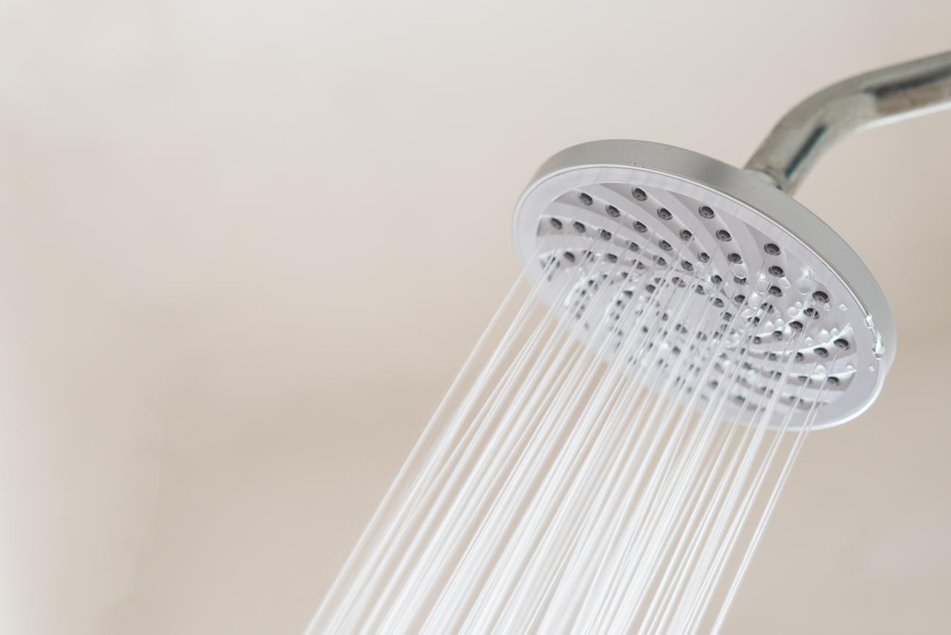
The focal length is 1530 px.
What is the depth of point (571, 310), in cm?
61.5
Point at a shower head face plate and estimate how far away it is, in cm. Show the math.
Position in the image: (717, 263)
Opposite edges: (535, 181), (888, 366)
Size in the image = √((888 - 535)² + (366 - 181)²) = 399 px
Real size ≈ 14.5 cm
Distance from the camera = focal length · real size / size in the image = 1530 · 14.5 / 399 = 55.6 cm
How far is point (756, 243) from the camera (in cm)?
53.3
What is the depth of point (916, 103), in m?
0.504
